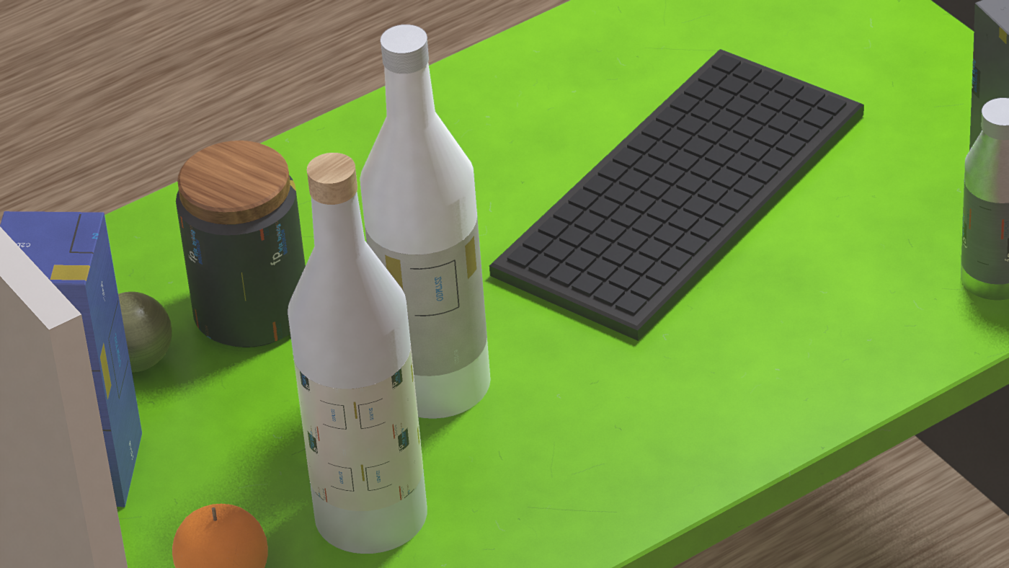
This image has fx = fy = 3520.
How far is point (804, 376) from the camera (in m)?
2.446
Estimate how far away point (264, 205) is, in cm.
242.2
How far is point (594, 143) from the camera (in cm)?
265.2
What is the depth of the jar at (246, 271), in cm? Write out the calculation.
Actual size ≈ 14.7 cm
Edge pixels: (228, 141), (257, 346)
Size in the image = sqrt((257 - 228)^2 + (346 - 141)^2) = 207 px
Depth = focal length * actual size / size in the image = 3520 * 14.7 / 207 = 250.0 cm
